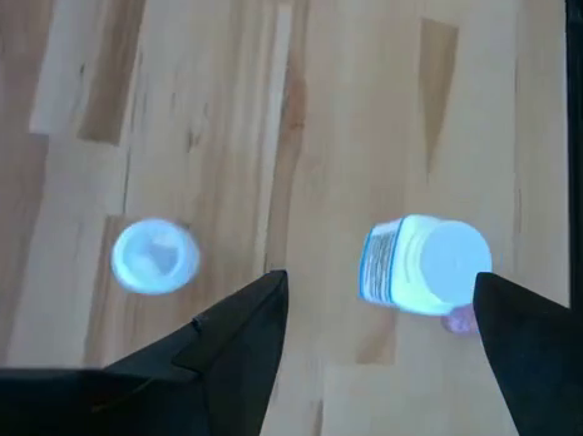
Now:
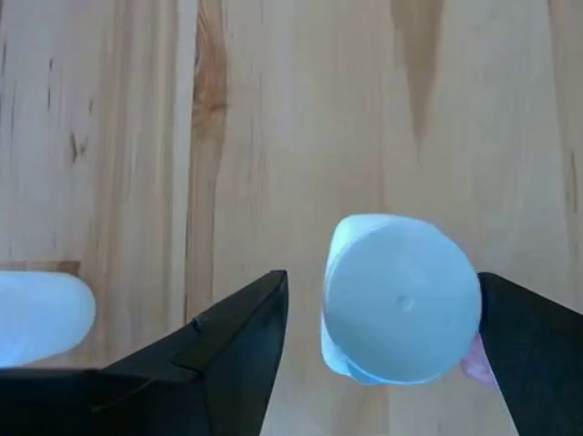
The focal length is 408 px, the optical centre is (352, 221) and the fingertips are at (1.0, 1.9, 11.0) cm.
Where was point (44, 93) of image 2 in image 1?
[169, 94]
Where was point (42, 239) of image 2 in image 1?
[161, 203]
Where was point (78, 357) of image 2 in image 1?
[183, 296]
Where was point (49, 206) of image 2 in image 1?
[168, 179]
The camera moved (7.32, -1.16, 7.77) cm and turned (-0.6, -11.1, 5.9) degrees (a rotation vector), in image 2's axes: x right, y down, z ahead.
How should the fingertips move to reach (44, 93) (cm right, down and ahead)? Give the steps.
In image 1: (169, 94)
Lens distortion: small
Corrected for the turn = (169, 94) rotated by (0.6, 11.1, -5.9) degrees = (246, 112)
Shift in x = 246 - 44 = 202 px
Pixels from centre = 246 - 352 = -106 px
Depth = (focal length * move right - pixels from centre * move ahead) / shift = (408 * 7.32 - (-106) * 7.77) / 202 = (2986.56 - (-823.62)) / 202 = 3810.18 / 202 = 18.9 cm
Right of the camera: about -14.5 cm
Down from the camera: about -6.0 cm
Offset = (right, down, depth) - fingertips = (-14.5, -6.0, 18.9) - (1.0, 1.9, 11.0) = (-15.5, -7.9, 7.9) cm
Between the fingers? no
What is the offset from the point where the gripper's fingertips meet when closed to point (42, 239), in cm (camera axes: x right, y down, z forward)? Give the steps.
In image 1: (161, 203)
Lens distortion: small
Corrected for the turn = (161, 203) rotated by (0.6, 11.1, -5.9) degrees = (249, 215)
Shift in x = 249 - 42 = 207 px
Pixels from centre = 249 - 352 = -103 px
Depth = (focal length * move right - pixels from centre * move ahead) / shift = (408 * 7.32 - (-103) * 7.77) / 207 = (2986.56 - (-800.31)) / 207 = 3786.87 / 207 = 18.3 cm
Right of the camera: about -14.1 cm
Down from the camera: about 0.8 cm
Offset = (right, down, depth) - fingertips = (-14.1, 0.8, 18.3) - (1.0, 1.9, 11.0) = (-15.1, -1.1, 7.3) cm
Between the fingers? no
